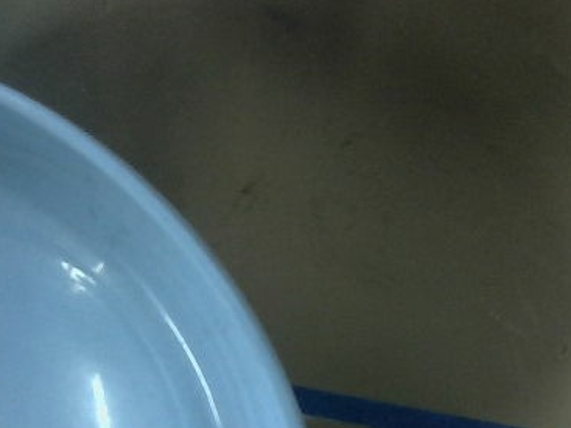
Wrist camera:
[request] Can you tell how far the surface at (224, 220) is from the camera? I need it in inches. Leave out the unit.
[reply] 8.4
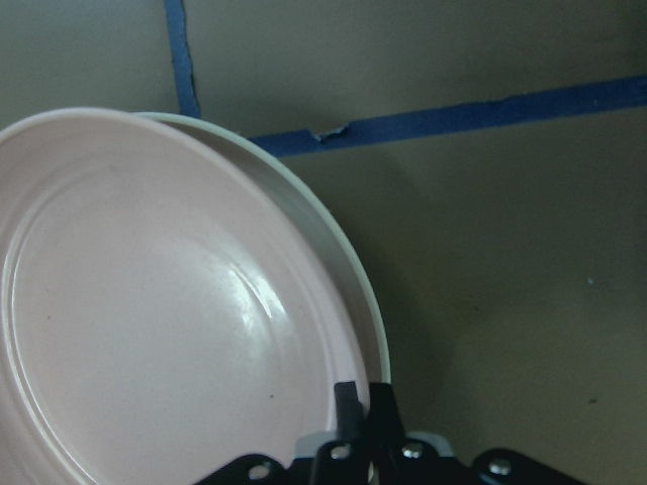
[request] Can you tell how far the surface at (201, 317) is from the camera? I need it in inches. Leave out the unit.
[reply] 7.8
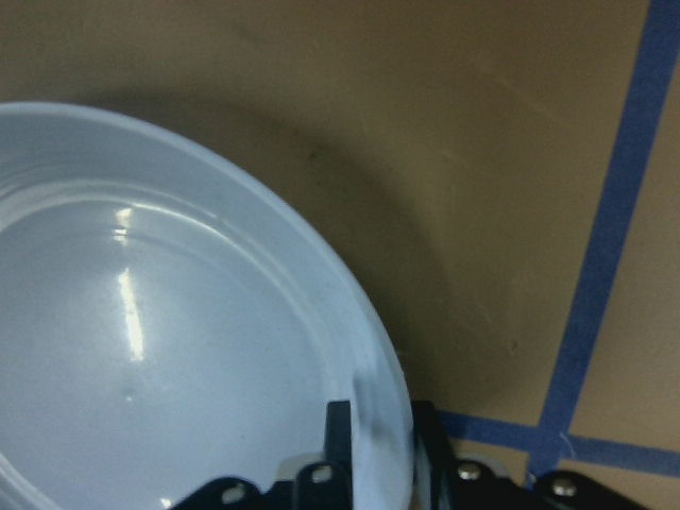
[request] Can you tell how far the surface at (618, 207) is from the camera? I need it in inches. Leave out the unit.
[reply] 5.4
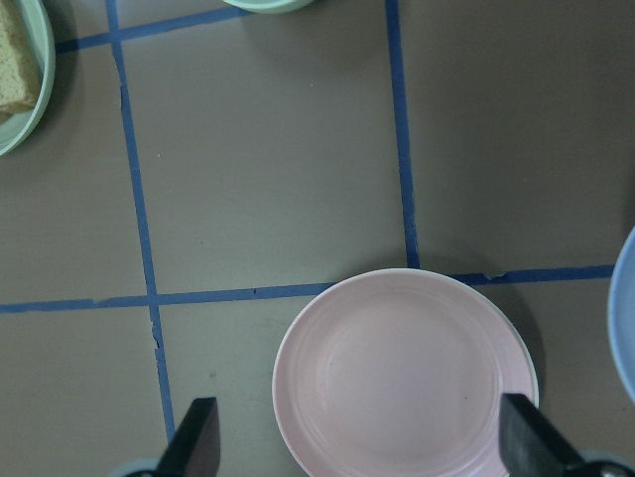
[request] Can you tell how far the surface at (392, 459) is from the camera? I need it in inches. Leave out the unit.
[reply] 15.7
